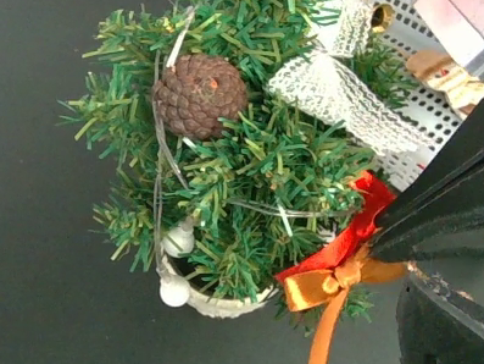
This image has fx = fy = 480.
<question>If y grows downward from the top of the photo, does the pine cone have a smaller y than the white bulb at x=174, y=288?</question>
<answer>yes</answer>
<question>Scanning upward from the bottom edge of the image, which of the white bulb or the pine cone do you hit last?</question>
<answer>the pine cone</answer>
